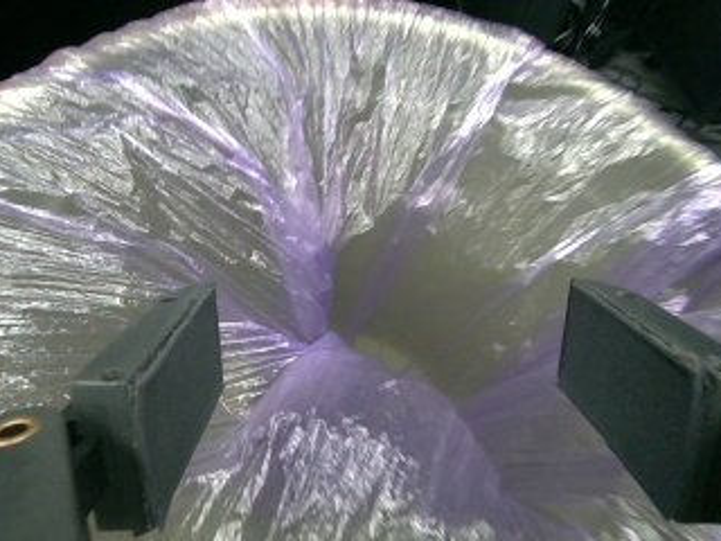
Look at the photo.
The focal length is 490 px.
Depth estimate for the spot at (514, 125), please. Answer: Roughly 16.2 cm from the viewpoint.
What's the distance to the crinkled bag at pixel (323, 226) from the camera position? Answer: About 16.0 cm from the camera.
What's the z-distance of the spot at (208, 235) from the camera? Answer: Looks like 12.8 cm.
